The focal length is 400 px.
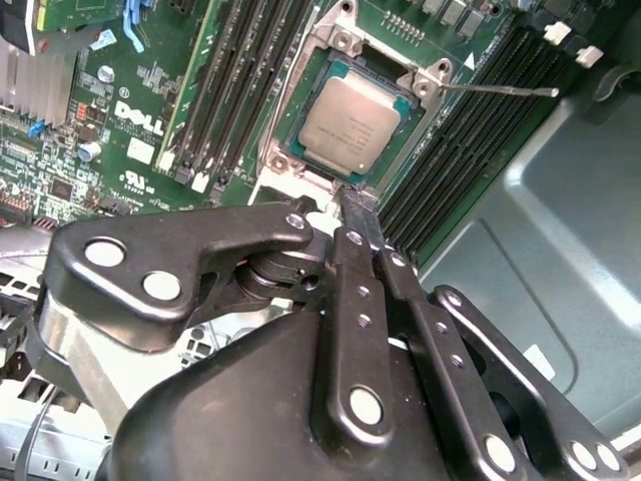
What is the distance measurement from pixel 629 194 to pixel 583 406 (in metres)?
0.085

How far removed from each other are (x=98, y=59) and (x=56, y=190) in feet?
0.280

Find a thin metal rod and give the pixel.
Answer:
(501, 90)

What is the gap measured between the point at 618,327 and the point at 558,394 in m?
0.057

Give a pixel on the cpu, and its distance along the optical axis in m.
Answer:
(351, 122), 0.203 m

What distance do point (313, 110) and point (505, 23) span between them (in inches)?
3.91

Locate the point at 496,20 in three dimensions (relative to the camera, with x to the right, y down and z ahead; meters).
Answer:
(0.084, -0.103, 0.185)

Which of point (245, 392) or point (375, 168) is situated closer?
point (245, 392)

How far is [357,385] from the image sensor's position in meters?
0.066

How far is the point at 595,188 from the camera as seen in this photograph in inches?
6.75

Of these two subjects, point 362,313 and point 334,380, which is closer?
point 334,380

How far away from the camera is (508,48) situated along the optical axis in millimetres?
189

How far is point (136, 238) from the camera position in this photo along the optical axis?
77 millimetres

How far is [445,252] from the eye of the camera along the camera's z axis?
9.80 inches

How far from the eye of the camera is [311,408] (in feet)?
0.214

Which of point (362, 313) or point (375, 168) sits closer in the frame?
point (362, 313)

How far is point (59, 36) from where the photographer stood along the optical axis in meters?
0.143

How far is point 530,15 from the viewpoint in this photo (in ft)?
0.576

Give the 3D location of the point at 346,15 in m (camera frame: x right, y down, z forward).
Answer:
(0.012, -0.104, 0.183)
